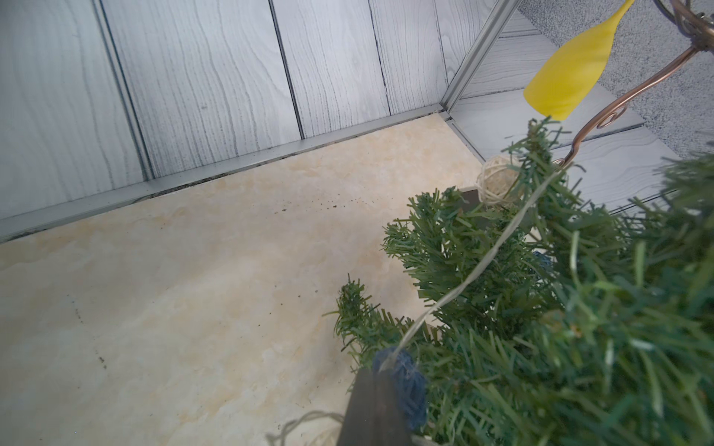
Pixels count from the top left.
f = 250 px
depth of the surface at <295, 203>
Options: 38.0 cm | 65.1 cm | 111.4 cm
38.0 cm
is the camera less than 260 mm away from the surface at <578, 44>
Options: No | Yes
No
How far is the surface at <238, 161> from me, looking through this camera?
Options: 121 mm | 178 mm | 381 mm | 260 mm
381 mm
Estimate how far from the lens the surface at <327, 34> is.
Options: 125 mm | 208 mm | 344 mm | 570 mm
344 mm
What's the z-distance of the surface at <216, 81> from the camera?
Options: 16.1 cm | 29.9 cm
29.9 cm
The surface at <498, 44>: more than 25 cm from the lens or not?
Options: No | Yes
Yes
